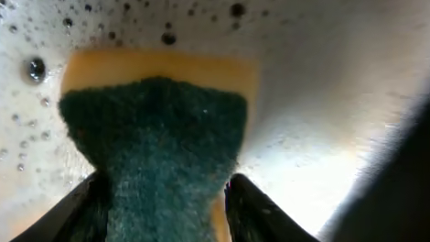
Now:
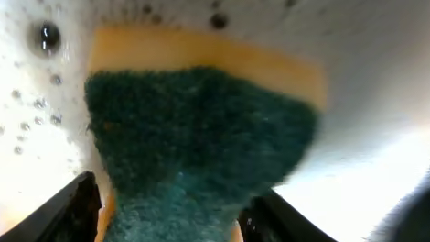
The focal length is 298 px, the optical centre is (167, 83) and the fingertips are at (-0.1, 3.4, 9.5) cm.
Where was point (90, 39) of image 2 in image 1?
[66, 66]
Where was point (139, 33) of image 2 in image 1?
[103, 55]
